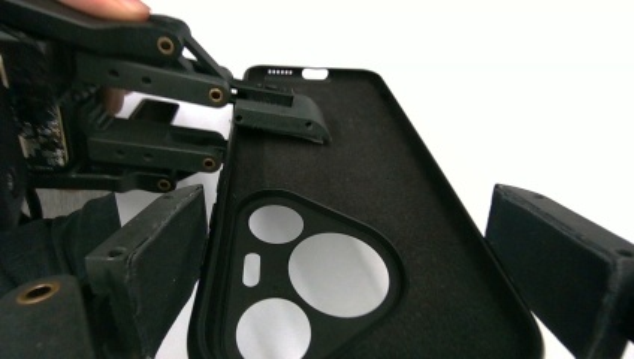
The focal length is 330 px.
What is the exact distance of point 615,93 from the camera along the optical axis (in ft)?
0.784

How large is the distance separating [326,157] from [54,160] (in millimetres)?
111

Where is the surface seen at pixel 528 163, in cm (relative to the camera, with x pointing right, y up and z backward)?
(14.3, 1.1, -21.5)

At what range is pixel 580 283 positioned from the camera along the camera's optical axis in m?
0.066

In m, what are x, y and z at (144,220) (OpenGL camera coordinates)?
(-0.038, -0.009, -0.072)

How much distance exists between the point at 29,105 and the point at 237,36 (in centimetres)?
19.9

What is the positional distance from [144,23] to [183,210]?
2.57 inches

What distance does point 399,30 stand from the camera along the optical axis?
274mm

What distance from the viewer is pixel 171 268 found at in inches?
2.96

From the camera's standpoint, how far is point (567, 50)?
10.23 inches

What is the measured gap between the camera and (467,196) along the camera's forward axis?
0.206 metres

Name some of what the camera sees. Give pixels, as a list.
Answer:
- phone case [352, 202]

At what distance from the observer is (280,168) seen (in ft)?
0.497

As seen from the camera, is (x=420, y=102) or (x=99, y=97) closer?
(x=99, y=97)

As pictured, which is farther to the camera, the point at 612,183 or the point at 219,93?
the point at 612,183

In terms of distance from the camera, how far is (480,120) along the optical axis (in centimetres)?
23.2

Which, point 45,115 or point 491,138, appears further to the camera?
point 491,138

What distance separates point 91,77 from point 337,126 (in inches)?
4.56
